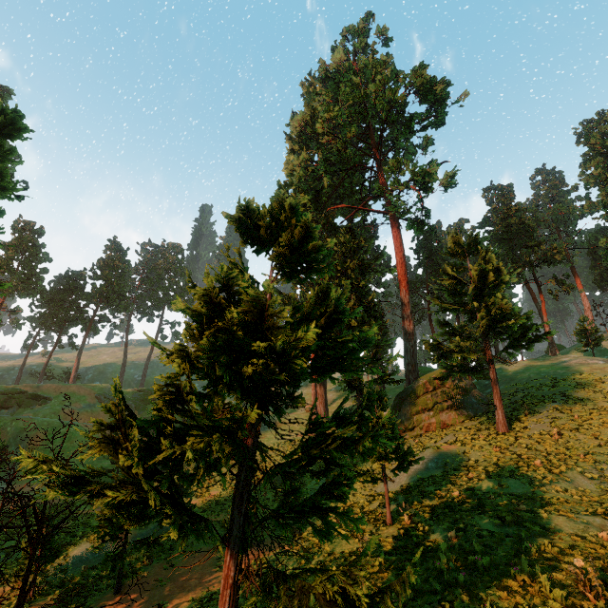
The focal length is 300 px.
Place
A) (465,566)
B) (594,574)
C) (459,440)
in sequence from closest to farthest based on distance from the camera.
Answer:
(594,574) < (465,566) < (459,440)

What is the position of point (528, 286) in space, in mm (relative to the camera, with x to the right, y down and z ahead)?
(39702, -3106, 53719)

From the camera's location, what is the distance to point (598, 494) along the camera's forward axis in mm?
13570

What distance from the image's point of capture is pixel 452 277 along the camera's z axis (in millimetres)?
25516

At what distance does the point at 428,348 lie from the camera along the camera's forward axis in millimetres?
23469

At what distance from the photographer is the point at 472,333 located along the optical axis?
111 feet

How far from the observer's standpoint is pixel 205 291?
538 centimetres

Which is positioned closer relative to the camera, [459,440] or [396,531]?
[396,531]

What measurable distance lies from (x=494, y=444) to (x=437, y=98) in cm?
3564

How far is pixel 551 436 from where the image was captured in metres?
19.5

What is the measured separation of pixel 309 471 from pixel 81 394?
5939 cm

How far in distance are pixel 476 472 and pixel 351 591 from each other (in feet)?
53.0

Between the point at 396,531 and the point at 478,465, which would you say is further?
the point at 478,465

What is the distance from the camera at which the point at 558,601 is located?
7078mm

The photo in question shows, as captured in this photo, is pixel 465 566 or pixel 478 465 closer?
pixel 465 566

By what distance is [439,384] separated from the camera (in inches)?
1200

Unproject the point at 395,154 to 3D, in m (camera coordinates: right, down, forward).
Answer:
(14.82, -24.19, 49.16)

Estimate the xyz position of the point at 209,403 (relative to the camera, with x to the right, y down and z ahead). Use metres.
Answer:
(-1.47, 1.54, 4.72)

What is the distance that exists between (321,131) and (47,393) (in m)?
56.5

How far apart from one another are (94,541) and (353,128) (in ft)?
150

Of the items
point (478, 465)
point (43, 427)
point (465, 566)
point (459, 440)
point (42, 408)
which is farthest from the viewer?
point (42, 408)

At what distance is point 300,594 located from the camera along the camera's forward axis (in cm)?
479

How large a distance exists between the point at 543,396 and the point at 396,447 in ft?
65.0
